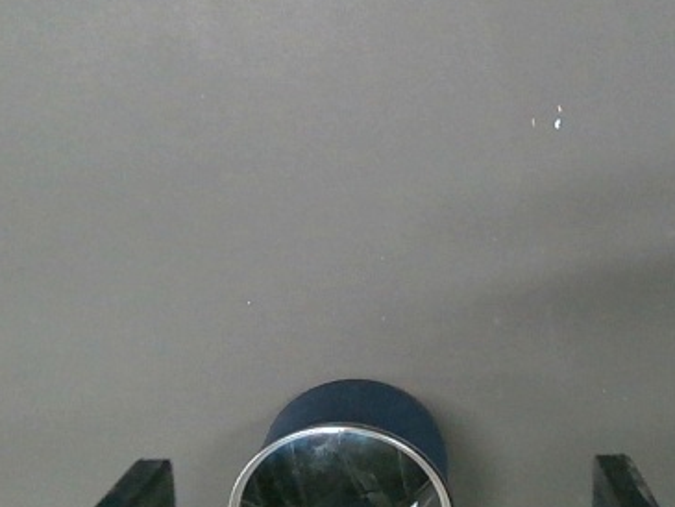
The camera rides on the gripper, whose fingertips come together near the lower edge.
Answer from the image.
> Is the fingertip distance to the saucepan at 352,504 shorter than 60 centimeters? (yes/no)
yes
